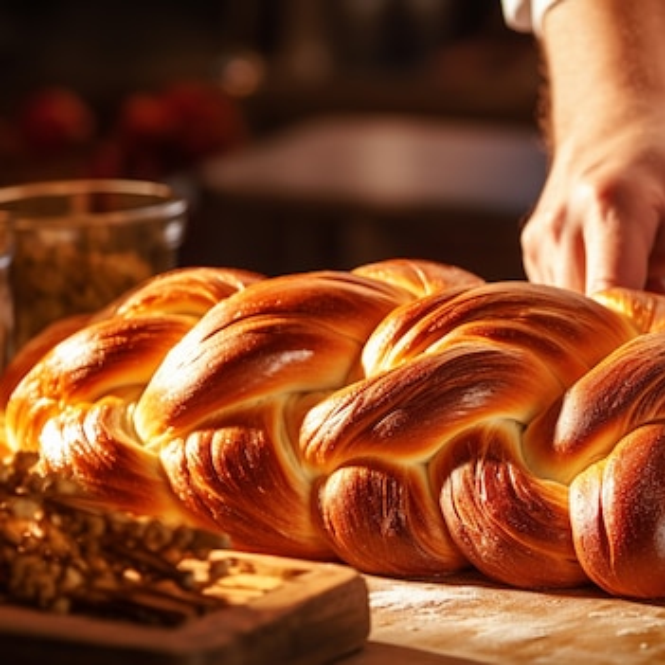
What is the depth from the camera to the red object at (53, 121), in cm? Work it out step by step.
Edges: (20, 121), (95, 121)
Actual span across the view: about 6.6 cm
Span in pixels = 95 - 20 = 75 px
Focal length: about 2590 px
Distance = focal length * actual span / span in pixels = 2590 * 6.6 / 75 = 227.9 cm
